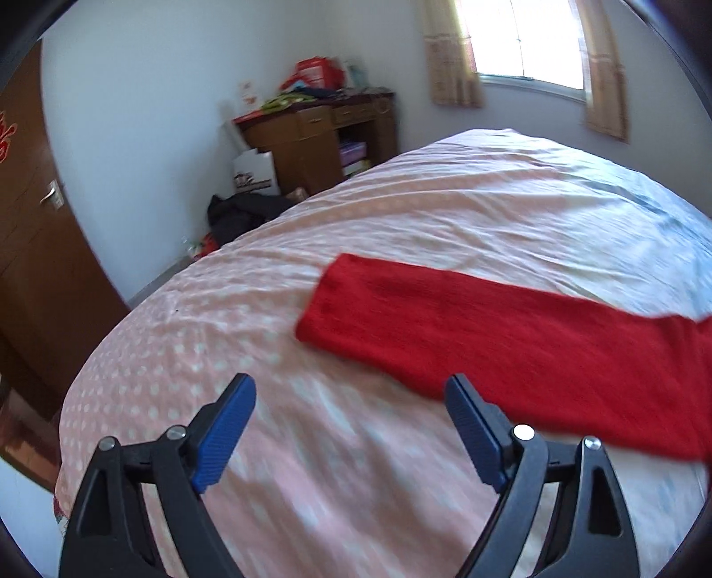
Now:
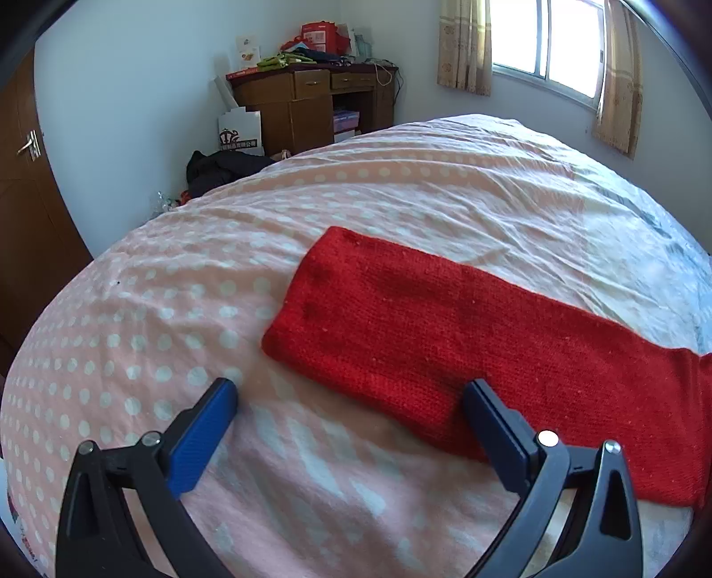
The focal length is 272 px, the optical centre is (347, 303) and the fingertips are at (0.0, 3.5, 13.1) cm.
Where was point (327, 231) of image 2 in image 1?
[337, 257]
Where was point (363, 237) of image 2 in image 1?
[363, 259]
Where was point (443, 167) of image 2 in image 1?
[430, 195]
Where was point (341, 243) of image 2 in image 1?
[348, 264]
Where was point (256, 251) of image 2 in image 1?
[286, 278]
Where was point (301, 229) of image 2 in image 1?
[319, 259]
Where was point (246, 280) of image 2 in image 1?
[280, 297]
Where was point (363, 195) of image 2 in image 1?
[364, 228]
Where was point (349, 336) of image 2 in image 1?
[354, 322]
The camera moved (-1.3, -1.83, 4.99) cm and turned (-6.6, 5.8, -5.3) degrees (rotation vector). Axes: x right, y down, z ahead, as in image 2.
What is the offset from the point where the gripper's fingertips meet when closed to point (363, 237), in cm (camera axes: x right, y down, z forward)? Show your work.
In image 1: (363, 259)
Lens distortion: small
Without the rotation = (363, 259) rotated by (6.6, -5.8, 5.3) degrees = (341, 227)
Parallax in x = 341 - 363 = -22 px
Pixels from centre = 341 - 347 = -6 px
Depth = (focal length × move right - pixels from centre × move ahead) / parallax = (272 × (-1.3) - (-6) × 4.99) / (-22) = (-353.6 - (-29.94)) / (-22) = -323.66 / (-22) = 14.7 cm
Right of the camera = (x - centre x) × depth / focal length = (363 - 347) × 14.7 / 272 = 0.9 cm
Down from the camera = (y - centre y) × depth / focal length = (237 - 303) × 14.7 / 272 = -3.6 cm
From the fingertips = (right, down, depth) - fingertips = (0.9, -3.6, 14.7) - (0.0, 3.5, 13.1) = (0.9, -7.1, 1.6) cm
Between the fingers? no
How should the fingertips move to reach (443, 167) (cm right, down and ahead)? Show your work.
In image 1: (430, 195)
Lens distortion: too large to triangulate
Estimated depth ≈ 23.0 cm
Right of the camera ≈ 9.4 cm
Down from the camera ≈ -13.3 cm
From the fingertips = (right, down, depth) - fingertips = (9.4, -13.3, 23.0) - (0.0, 3.5, 13.1) = (9.4, -16.8, 9.9) cm
Between the fingers? no
